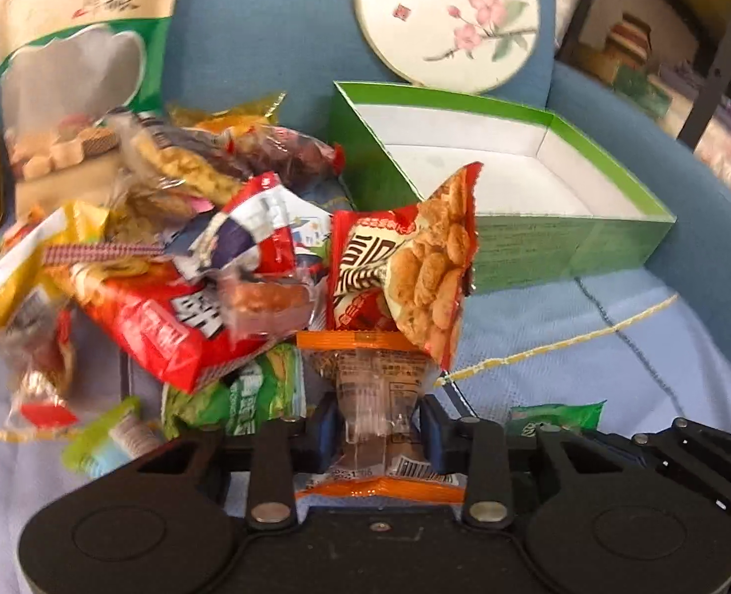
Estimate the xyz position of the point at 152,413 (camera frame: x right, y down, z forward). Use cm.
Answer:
(-9.8, 5.1, 14.2)

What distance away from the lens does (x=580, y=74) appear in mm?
375

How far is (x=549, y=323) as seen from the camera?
0.231 metres

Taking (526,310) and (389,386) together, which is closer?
(389,386)

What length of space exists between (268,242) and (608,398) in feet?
0.713

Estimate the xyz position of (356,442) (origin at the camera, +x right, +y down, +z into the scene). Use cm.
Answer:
(-0.3, 5.0, 12.0)

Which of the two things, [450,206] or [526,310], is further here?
[526,310]

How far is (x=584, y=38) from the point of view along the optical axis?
16.73 inches

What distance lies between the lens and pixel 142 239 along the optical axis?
19.3 centimetres

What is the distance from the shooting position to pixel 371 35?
11.30 inches

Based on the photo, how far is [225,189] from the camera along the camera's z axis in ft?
0.678

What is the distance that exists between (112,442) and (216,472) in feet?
0.228

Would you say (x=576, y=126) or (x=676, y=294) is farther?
(x=576, y=126)

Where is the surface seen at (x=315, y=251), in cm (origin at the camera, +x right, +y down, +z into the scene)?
(-2.7, -2.5, 19.8)

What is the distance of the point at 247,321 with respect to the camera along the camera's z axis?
0.134 metres

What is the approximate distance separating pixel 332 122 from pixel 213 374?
27.1 cm

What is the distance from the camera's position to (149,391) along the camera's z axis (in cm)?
14.9

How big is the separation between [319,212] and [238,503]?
159mm

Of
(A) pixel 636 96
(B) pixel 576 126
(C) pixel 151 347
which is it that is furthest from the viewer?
(A) pixel 636 96

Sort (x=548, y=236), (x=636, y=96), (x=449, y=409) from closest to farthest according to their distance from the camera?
1. (x=449, y=409)
2. (x=548, y=236)
3. (x=636, y=96)

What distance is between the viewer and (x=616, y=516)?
0.153 feet

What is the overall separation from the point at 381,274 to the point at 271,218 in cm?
6.2

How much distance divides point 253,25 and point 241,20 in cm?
1.2
